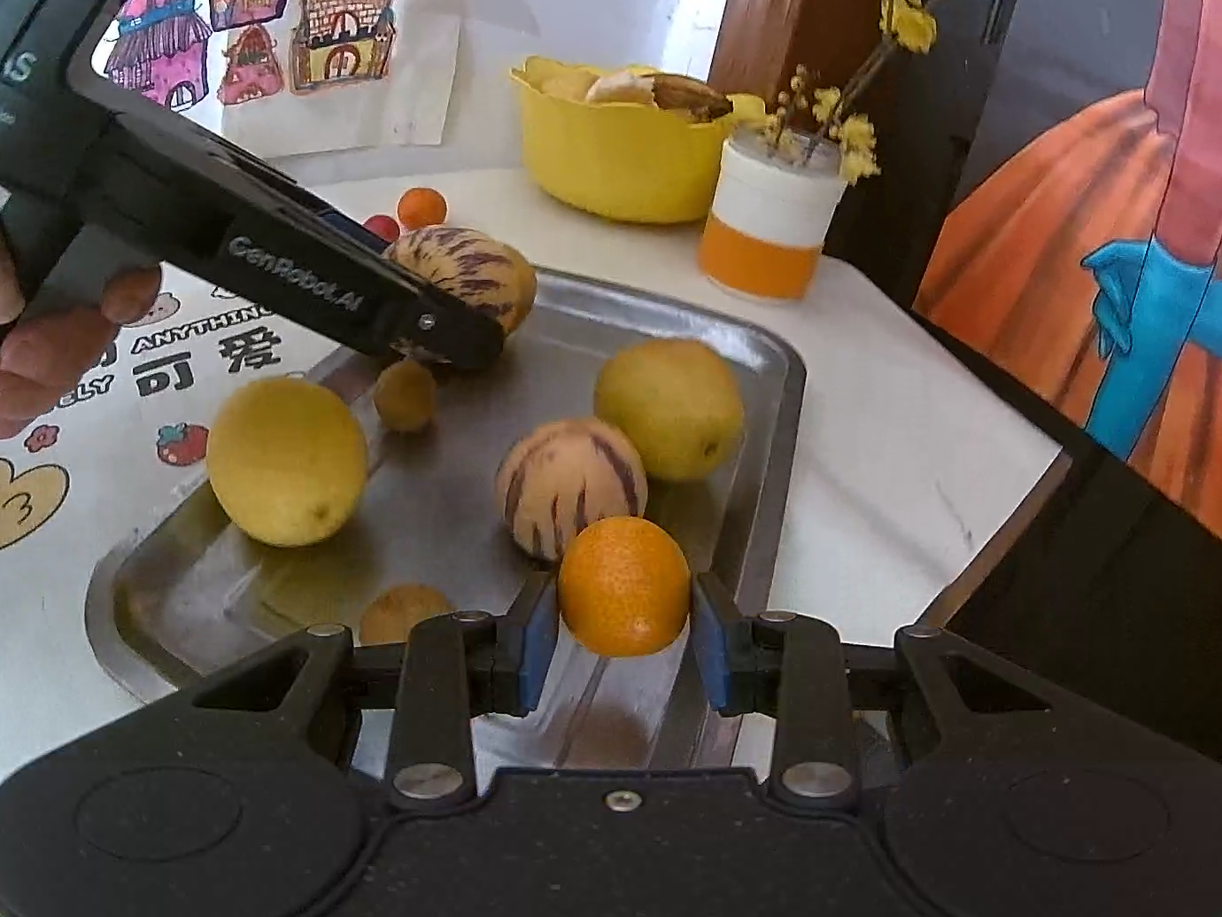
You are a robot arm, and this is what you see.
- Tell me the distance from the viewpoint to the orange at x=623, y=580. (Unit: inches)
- 5.3 inches.
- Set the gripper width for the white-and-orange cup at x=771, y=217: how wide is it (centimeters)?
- 7.5 centimeters.
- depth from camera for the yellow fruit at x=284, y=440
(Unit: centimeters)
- 18.6 centimeters.
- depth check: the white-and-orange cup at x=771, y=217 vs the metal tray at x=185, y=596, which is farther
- The white-and-orange cup.
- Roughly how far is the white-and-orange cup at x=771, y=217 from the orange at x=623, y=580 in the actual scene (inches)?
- 12.3 inches.
